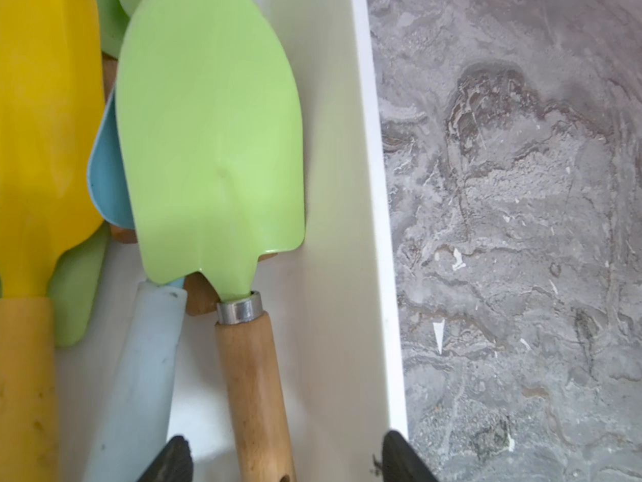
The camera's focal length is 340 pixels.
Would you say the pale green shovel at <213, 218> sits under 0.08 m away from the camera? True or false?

False.

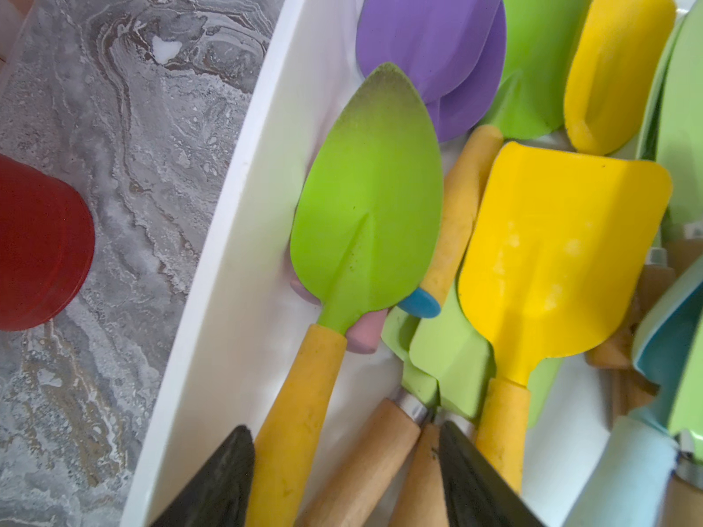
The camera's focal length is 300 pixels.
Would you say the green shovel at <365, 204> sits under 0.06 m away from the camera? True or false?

False.

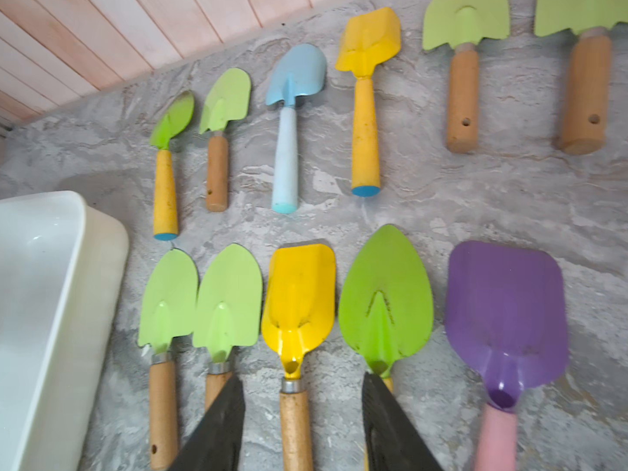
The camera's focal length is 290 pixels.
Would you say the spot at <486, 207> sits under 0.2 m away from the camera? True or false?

False.

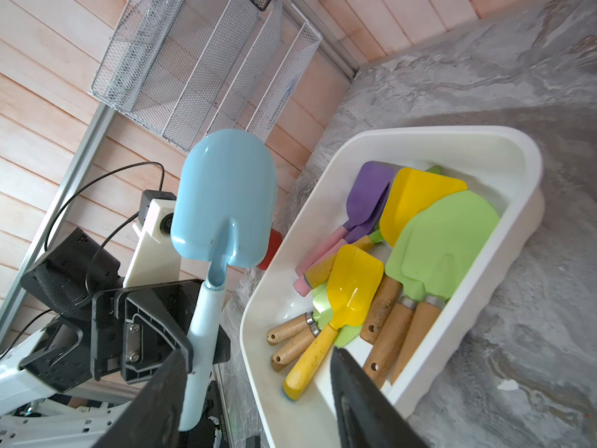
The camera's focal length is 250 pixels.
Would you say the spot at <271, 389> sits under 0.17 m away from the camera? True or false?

False.

